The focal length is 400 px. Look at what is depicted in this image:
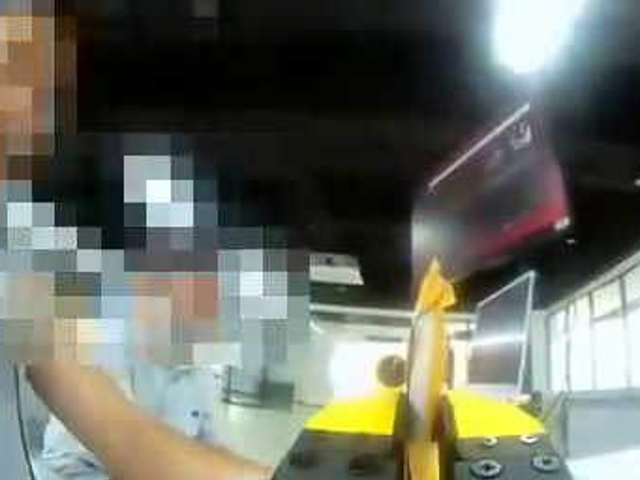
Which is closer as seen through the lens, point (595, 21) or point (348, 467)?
point (348, 467)

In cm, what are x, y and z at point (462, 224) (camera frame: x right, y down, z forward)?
(33.5, -3.5, 88.6)

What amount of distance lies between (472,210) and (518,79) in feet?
5.589

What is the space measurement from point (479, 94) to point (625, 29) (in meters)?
1.039

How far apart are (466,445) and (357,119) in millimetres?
2625

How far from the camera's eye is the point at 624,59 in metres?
1.647

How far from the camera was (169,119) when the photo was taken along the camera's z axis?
112.87 inches

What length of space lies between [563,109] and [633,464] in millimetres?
2383

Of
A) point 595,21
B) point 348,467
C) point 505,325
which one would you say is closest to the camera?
point 348,467

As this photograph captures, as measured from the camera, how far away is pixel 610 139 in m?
2.139

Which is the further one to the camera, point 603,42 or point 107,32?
point 107,32

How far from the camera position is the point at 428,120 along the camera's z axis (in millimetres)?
2443

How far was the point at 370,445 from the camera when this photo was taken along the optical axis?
8.4 centimetres

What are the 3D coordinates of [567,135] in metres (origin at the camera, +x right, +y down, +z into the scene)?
(1.646, -0.699, 2.206)

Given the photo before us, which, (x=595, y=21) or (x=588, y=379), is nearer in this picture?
(x=595, y=21)

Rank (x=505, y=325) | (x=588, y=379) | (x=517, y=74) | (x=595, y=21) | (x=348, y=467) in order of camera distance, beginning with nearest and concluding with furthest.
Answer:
(x=348, y=467) < (x=505, y=325) < (x=595, y=21) < (x=517, y=74) < (x=588, y=379)

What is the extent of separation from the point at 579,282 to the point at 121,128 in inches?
216.66

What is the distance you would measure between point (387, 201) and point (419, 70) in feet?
4.424

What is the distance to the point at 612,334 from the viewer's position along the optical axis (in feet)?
12.531

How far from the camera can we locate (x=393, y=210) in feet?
11.200

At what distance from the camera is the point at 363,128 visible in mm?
2611

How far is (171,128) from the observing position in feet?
9.668

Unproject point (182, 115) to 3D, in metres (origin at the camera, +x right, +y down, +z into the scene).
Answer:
(-1.104, -0.910, 2.825)
